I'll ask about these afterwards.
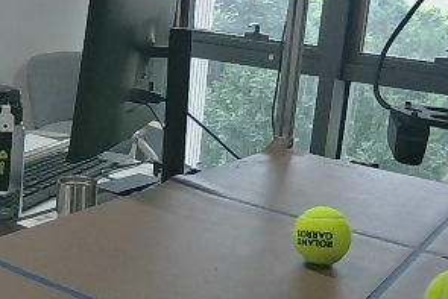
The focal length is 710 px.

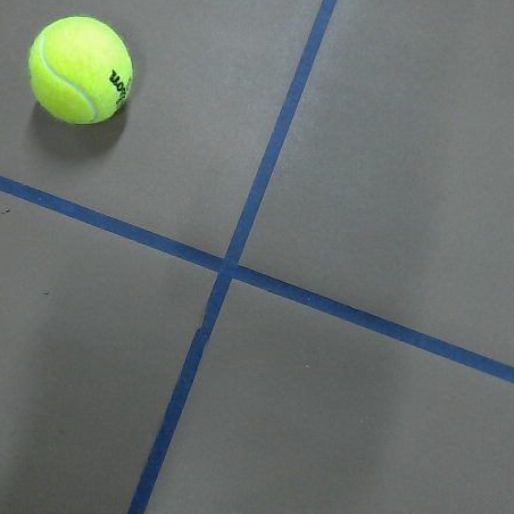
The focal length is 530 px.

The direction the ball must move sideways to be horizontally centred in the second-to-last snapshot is left.
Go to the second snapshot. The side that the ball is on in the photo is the left.
